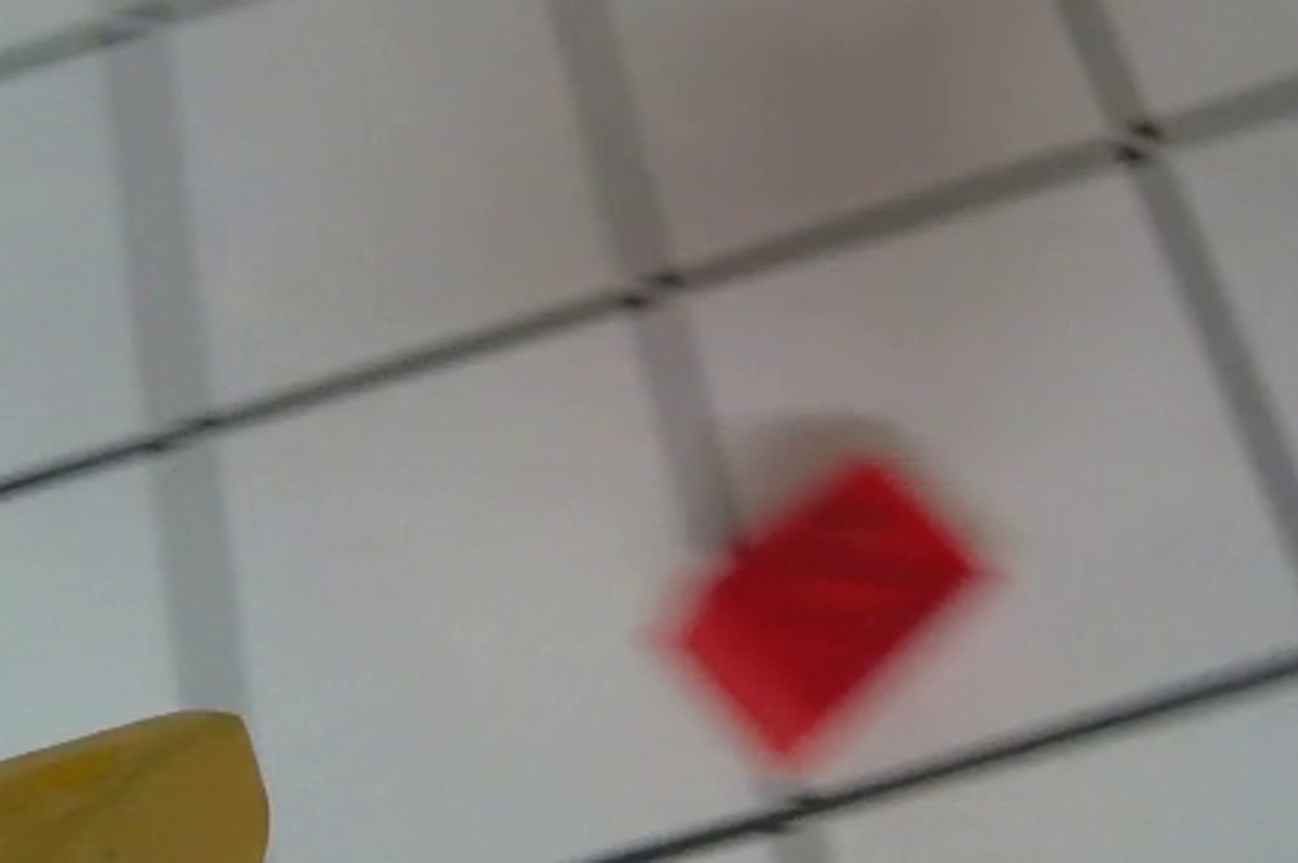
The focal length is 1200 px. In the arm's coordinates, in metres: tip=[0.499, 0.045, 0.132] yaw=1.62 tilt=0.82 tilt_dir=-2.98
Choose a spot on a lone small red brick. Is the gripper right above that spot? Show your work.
Lone small red brick: at (825, 605)
Where the gripper would land: (867, 767)
Offset right in the picture ≈ -0.005 m
Offset up in the picture ≈ 0.025 m
Picture right, in the arm's axes = (cos(yaw), sin(yaw)) = (cos(1.62), sin(1.62)) = (-0.049, 0.999)
Picture up, in the arm's axes = (-sin(yaw), cos(yaw)) = (-0.999, -0.049)
Move = offset right × picture right + offset up × picture up = -0.005 × (-0.049, 0.999) + 0.025 × (-0.999, -0.049) = (-0.025, -0.006) m
New position = tip + move = (0.499, 0.045) + (-0.025, -0.006) = (0.474, 0.039) m
Length of the move = √((-0.025)² + (-0.006)²) = 0.026 m
Lined up (within 0.02 m)? 0.026 ≥ 0.02, so no
